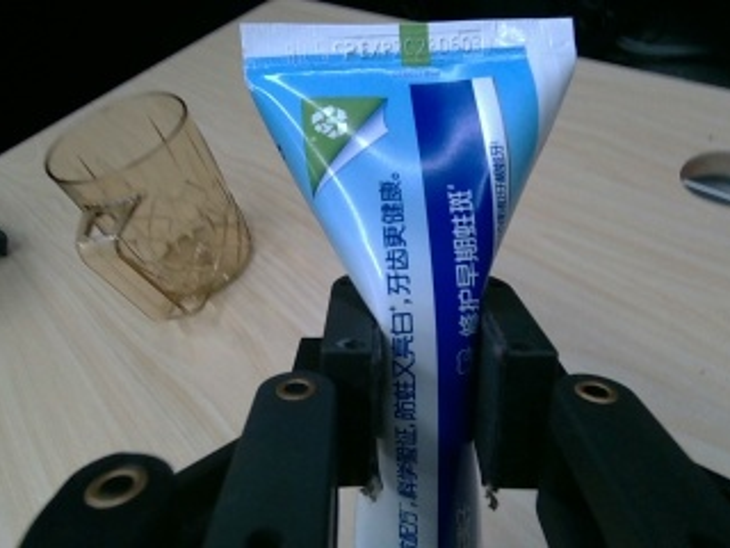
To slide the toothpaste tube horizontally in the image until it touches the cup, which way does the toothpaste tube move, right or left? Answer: left
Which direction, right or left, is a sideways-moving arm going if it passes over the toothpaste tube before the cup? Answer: left
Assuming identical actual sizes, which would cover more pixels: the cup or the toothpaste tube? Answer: the toothpaste tube
